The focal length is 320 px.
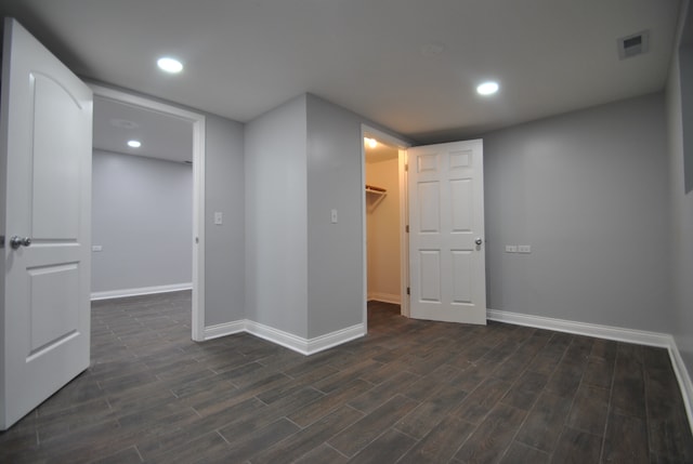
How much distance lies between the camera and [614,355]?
2646 millimetres

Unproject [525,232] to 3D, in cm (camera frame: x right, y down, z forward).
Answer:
(203, 0, 360)

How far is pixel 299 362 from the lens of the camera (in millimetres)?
2537

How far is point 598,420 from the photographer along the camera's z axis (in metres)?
1.72

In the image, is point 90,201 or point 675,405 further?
point 90,201

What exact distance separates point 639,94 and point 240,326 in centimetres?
450

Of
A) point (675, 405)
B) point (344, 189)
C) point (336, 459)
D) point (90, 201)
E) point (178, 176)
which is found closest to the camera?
point (336, 459)

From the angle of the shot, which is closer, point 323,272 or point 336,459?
point 336,459

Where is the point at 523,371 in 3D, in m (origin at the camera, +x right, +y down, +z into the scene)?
(1.30, 1.03, 2.34)

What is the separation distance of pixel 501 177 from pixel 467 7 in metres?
2.39

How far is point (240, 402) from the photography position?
192 centimetres

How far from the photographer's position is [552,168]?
11.3 feet

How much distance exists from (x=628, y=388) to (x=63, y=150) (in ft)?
13.1

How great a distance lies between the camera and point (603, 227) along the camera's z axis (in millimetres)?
3141

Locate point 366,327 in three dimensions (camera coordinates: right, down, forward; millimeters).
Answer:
(207, 985, 3287)

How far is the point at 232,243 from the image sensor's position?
11.0 feet

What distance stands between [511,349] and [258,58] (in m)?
3.13

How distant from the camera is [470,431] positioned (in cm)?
162

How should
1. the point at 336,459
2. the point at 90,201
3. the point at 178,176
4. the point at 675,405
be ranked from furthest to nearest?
the point at 178,176 → the point at 90,201 → the point at 675,405 → the point at 336,459

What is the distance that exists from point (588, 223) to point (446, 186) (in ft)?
4.78

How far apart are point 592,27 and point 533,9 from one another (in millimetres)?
491

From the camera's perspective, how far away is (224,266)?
10.8ft

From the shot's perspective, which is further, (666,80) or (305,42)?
(666,80)
